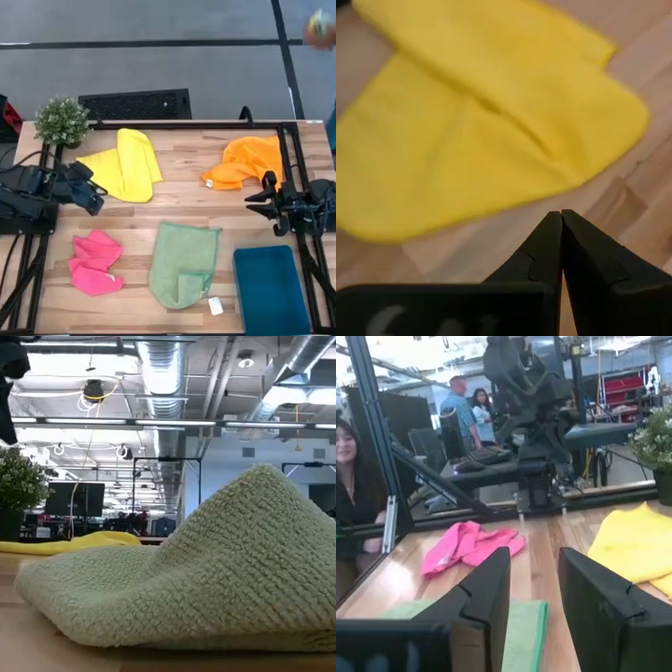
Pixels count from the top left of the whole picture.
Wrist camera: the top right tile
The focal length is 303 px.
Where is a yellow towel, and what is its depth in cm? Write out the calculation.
Pixel: (471, 131)
Opposite edges: (337, 121), (648, 121)
Span in pixels = 648 - 337 = 311 px
True span: about 29.0 cm
Depth = focal length * true span / span in pixels = 303 * 29.0 / 311 = 28.3 cm
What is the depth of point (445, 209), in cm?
25.8
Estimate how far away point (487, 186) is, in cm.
26.5
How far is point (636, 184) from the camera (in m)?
0.28
